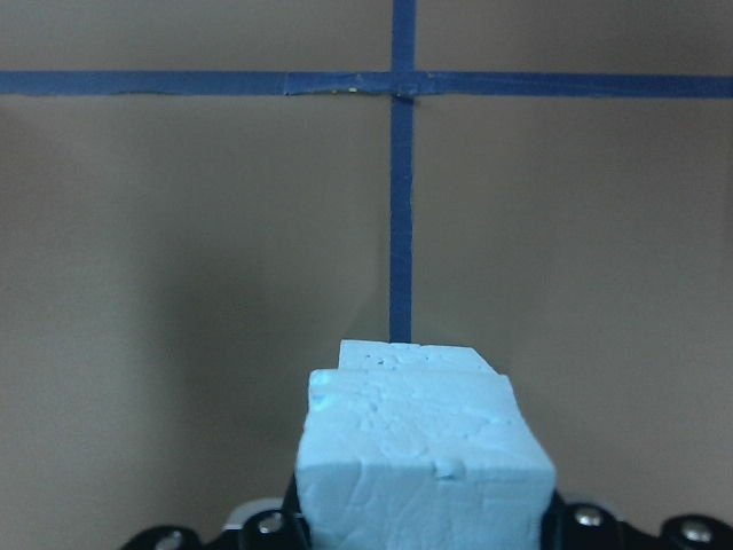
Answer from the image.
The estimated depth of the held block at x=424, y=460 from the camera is 116 mm.
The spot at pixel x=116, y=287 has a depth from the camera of 227 mm.
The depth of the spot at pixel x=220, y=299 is 231 mm.
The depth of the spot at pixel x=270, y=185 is 226 mm.
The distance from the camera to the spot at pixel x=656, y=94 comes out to 232 mm.
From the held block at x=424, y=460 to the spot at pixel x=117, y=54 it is 200 mm.
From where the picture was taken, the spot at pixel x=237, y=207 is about 227 mm away.
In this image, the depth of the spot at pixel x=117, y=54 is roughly 215 mm.
